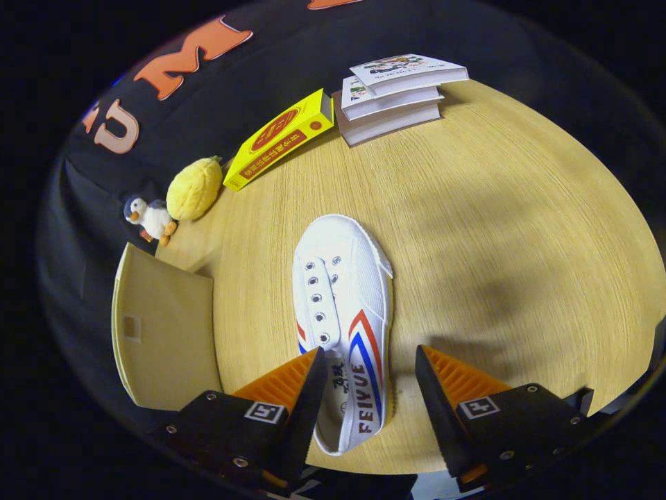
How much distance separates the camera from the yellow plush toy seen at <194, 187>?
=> Roughly 17 in.
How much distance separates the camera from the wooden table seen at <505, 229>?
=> Roughly 6 in.
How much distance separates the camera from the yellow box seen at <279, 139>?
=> Roughly 14 in.
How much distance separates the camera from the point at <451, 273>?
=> Roughly 7 in.
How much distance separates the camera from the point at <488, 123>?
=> Roughly 9 in.
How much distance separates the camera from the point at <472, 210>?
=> Roughly 7 in.
